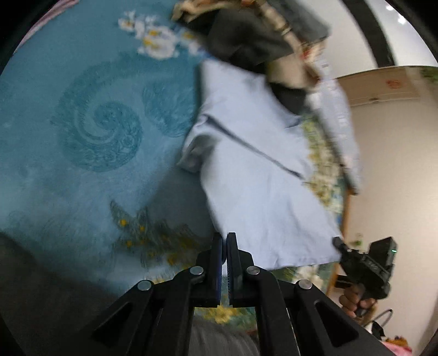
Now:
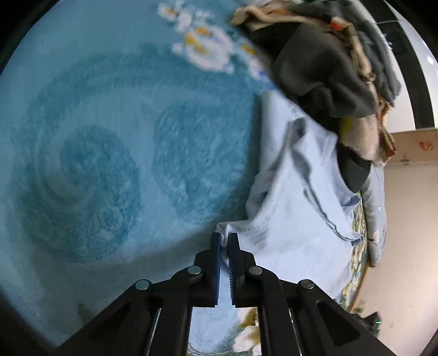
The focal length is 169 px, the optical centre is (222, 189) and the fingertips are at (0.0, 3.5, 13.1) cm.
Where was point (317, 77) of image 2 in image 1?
[239, 41]
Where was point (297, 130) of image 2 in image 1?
[225, 80]
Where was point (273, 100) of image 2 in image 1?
[206, 67]
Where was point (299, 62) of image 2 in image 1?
[223, 35]
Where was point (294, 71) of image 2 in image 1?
[221, 42]
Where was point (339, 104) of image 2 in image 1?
[260, 53]
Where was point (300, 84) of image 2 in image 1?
[227, 49]
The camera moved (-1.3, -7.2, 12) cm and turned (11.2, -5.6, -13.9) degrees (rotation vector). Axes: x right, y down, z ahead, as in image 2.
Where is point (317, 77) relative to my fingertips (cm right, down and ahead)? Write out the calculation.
Match in image 1: (239, 41)
Lens distortion: too large to triangulate
Estimated depth ≈ 17.5 cm
Right of the camera ≈ 13.8 cm
Down from the camera ≈ -16.3 cm
Offset = (right, down, depth) − fingertips = (13.8, -16.3, 17.5) − (0.0, 3.5, 13.1) = (13.8, -19.8, 4.4) cm
Would the fingertips close on that exact spot? no
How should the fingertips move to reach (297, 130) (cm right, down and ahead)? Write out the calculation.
Match in image 1: (225, 80)
Lens distortion: noticeable, but triangulation still works here
Corrected for the turn = (225, 80) rotated by (-11.2, 5.6, 13.9) degrees = (261, 126)
Parallax in x = 261 − 297 = -36 px
Pixels from centre = 261 − 222 = 39 px
Depth = (focal length × move right − pixels from centre × move ahead) ÷ parallax = (169 × (-1.3) − 39 × 12) ÷ (-36) = (-219.7 − 468) ÷ (-36) = -687.7 ÷ (-36) = 19.1 cm
Right of the camera ≈ 9.6 cm
Down from the camera ≈ -7.7 cm
Offset = (right, down, depth) − fingertips = (9.6, -7.7, 19.1) − (0.0, 3.5, 13.1) = (9.6, -11.2, 6.0) cm
Would the fingertips close on that exact spot? no
